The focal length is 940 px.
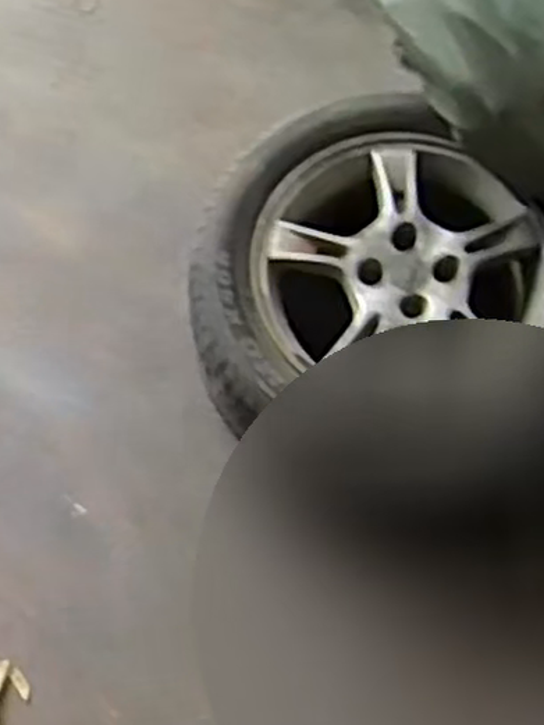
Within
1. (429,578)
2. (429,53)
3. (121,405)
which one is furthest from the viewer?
(429,578)

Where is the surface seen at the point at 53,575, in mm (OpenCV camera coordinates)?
(-317, 309, 1326)

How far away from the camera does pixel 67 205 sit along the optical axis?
1.51 meters

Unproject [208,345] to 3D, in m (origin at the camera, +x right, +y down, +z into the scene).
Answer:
(-0.084, -0.019, 1.235)

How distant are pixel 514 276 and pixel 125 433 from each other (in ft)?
1.94

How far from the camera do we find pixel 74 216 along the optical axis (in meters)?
1.51

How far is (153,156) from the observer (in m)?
1.58

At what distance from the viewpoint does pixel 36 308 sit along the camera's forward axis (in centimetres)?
142.7

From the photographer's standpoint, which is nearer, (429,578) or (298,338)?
(298,338)

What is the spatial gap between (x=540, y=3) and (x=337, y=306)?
1.374ft

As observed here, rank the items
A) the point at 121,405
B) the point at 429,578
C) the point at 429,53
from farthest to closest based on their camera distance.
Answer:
the point at 429,578
the point at 121,405
the point at 429,53

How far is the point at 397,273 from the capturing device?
126.0 cm

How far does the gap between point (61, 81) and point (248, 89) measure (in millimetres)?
314

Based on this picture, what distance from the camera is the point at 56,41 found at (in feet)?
5.48

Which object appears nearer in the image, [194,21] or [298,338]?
[298,338]

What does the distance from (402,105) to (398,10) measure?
4.41 inches

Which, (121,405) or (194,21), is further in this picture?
(194,21)

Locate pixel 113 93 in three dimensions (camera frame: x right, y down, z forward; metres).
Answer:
(-0.266, -0.442, 1.632)

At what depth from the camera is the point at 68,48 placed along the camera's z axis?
1668 millimetres

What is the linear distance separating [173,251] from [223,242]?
0.798ft

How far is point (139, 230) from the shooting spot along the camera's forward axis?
1.50 metres

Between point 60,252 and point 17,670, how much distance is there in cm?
63.5

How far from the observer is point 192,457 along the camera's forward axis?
1.34m
